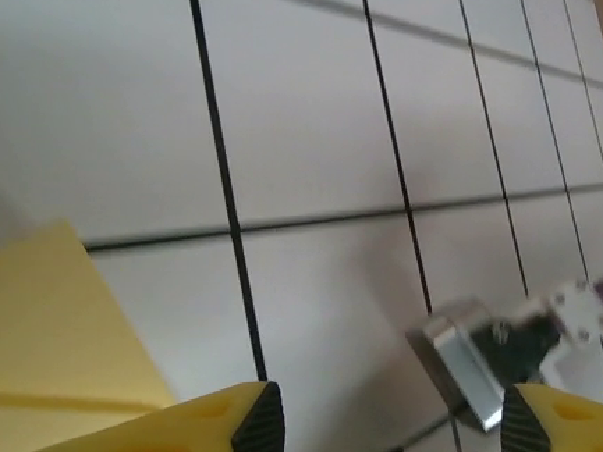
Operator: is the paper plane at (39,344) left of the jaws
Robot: Yes.
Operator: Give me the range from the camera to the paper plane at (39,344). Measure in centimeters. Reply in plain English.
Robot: About 14.1 cm.
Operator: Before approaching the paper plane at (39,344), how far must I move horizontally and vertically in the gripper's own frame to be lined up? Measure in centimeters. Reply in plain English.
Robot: Move 9.1 cm to the left and 2.2 cm down.
